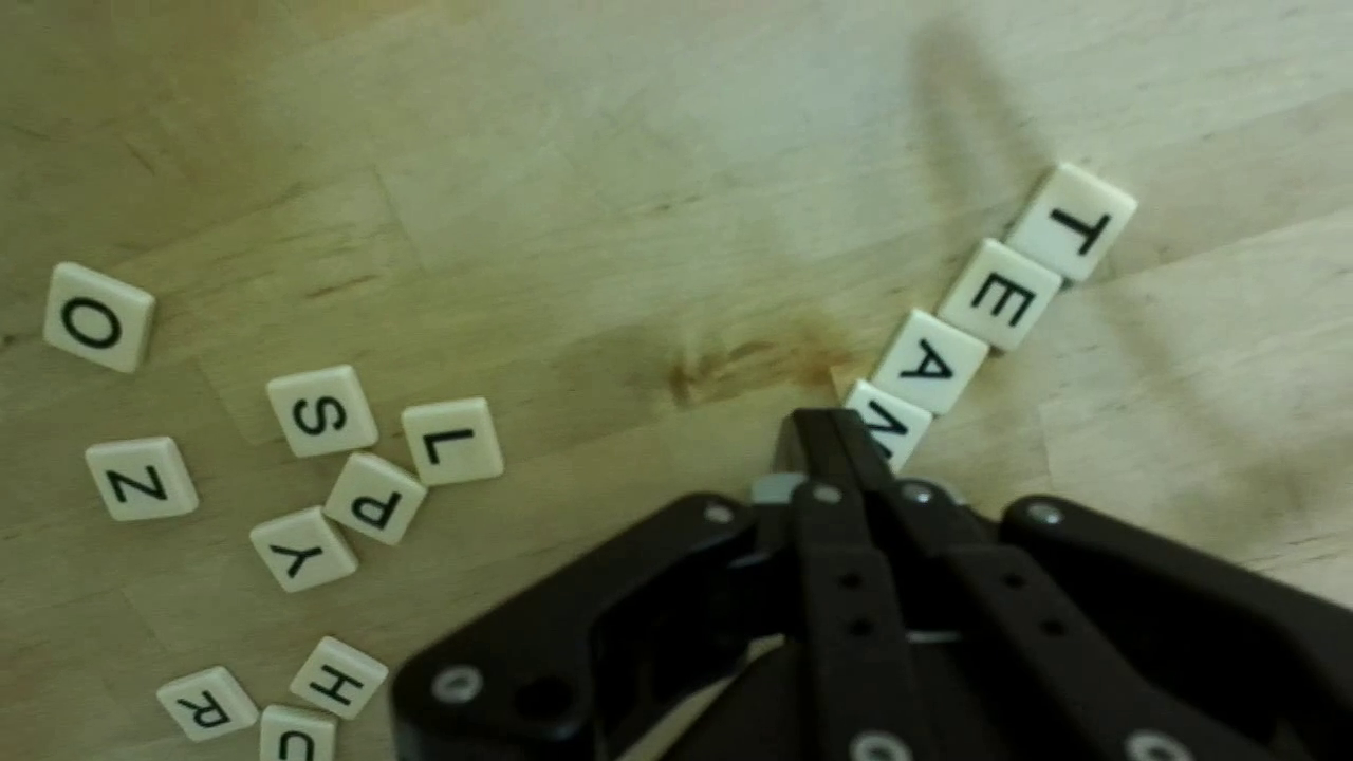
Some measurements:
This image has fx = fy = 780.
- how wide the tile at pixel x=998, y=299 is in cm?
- 1.9 cm
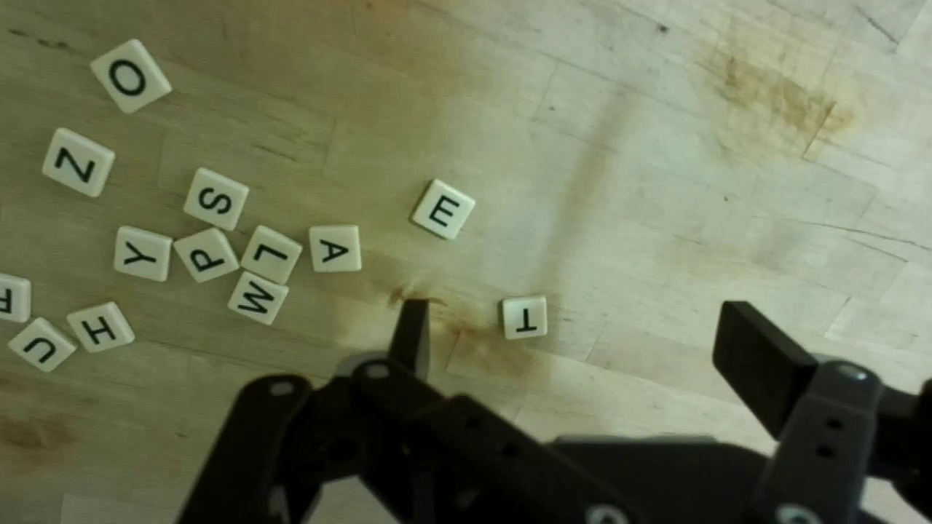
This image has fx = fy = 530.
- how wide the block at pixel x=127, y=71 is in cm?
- 1.9 cm
